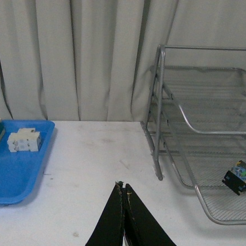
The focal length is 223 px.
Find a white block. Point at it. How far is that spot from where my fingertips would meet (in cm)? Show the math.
Where the fingertips would meet: pixel (118, 183), depth ~ 10.2 cm
White block: pixel (23, 140), depth ~ 55.7 cm
Ahead = object depth - fingertip depth = 55.7 - 10.2 = 45.5 cm
Right of the fingertips ~ -19.9 cm
Down from the fingertips ~ -1.1 cm
Distance = sqrt(ahead**2 + right**2 + down**2) = sqrt(45.5**2 + (-19.9)**2 + (-1.1)**2) = 49.7 cm
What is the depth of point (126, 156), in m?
0.572
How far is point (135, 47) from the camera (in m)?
0.590
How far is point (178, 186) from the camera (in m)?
0.477
